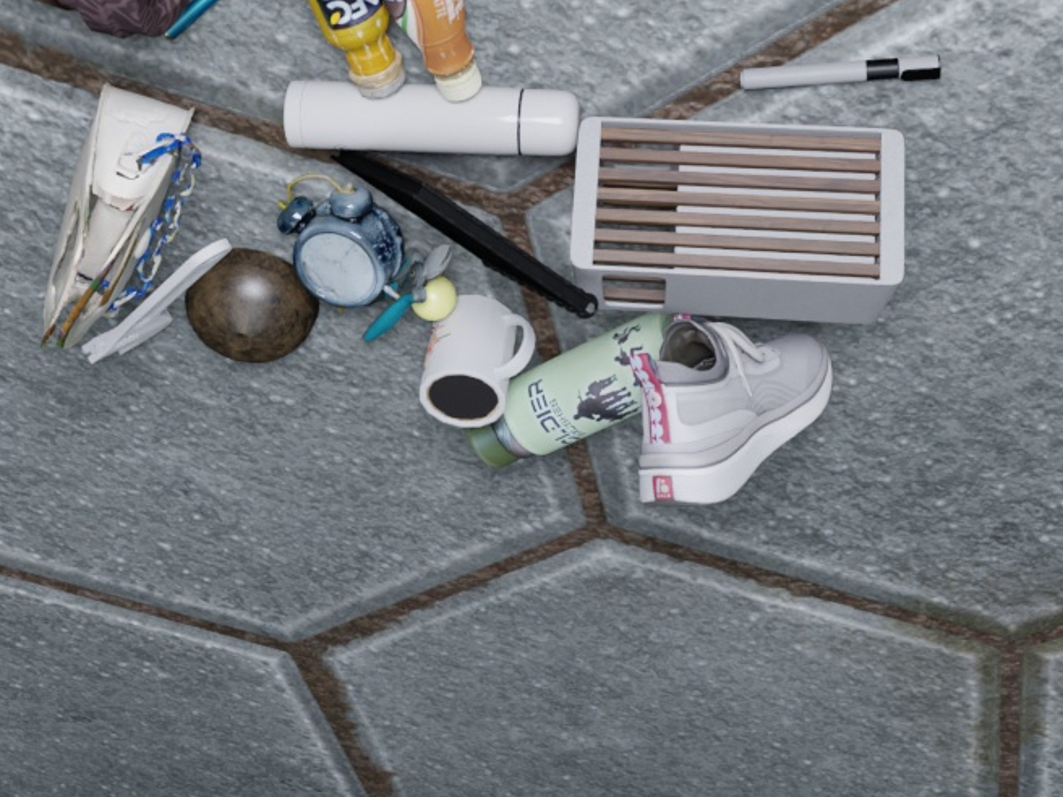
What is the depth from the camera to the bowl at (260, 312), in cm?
132.3
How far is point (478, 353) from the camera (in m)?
1.252
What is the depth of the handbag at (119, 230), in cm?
116.9
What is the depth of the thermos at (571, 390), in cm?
131.7
